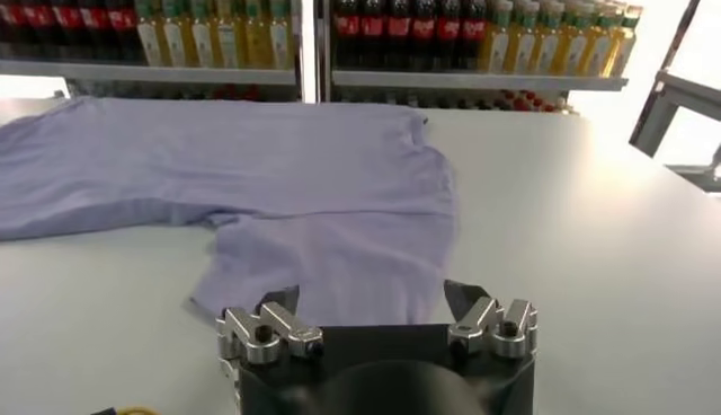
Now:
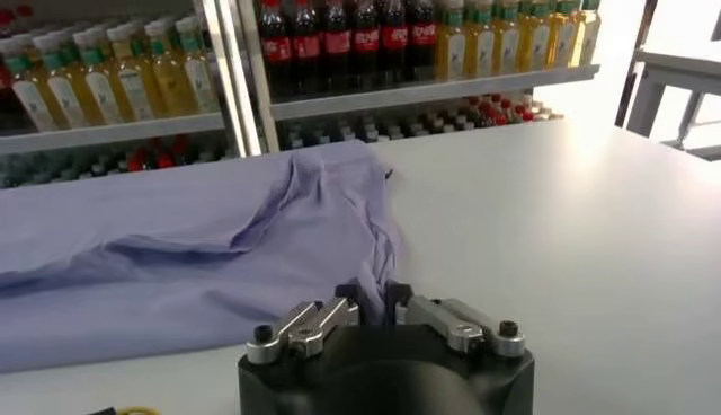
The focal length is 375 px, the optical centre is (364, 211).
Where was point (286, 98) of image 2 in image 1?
[348, 67]
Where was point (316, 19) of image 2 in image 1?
[382, 4]
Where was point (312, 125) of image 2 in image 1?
[363, 94]
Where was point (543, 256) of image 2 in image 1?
[503, 182]
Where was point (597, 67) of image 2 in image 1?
[626, 80]
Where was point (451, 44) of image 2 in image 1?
[495, 41]
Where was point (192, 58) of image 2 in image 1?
[276, 22]
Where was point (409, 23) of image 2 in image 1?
[462, 18]
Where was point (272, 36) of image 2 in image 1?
[344, 13]
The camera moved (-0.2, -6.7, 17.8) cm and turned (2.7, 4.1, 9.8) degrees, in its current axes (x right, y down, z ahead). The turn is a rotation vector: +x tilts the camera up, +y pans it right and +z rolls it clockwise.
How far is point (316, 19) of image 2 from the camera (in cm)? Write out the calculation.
Match in image 1: (382, 4)
Lens distortion: small
Corrected for the turn = (382, 4) rotated by (-2.7, -4.1, -9.8) degrees = (322, 28)
Parallax in y = 28 − 19 = 9 px, too small to triangulate
Depth by eye ≈ 86.6 cm
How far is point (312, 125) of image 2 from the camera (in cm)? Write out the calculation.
Match in image 1: (363, 94)
Lens distortion: small
Corrected for the turn = (363, 94) rotated by (-2.7, -4.1, -9.8) degrees = (318, 117)
Parallax in y = 117 − 125 = -8 px, too small to triangulate
Depth by eye ≈ 117.1 cm
